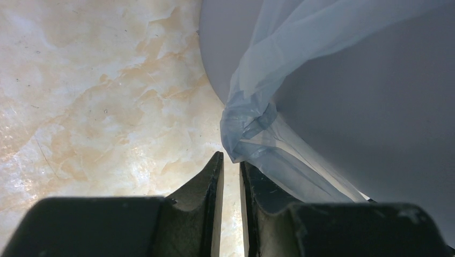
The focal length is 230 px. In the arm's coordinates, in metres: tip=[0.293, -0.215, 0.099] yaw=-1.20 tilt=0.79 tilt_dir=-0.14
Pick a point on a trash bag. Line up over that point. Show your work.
Trash bag: pixel (307, 29)
Going straight down, the gripper lands at: (192, 132)
Gap right in the image ≈ 0.026 m
Gap up in the image ≈ 0.075 m
Image right, in the arm's axes = (cos(yaw), sin(yaw)) = (cos(-1.20), sin(-1.20)) = (0.362, -0.932)
Image up, in the arm's axes = (-sin(yaw), cos(yaw)) = (0.932, 0.362)
Move = gap right * image right + gap up * image up = 0.026 * (0.362, -0.932) + 0.075 * (0.932, 0.362) = (0.079, 0.003) m
Target = tip + move = (0.293, -0.215) + (0.079, 0.003) = (0.372, -0.212) m
Length of the move = sqrt(0.079^2 + 0.003^2) = 0.079 m
Already lined up (within 0.02 m)? 0.079 >= 0.02, so no
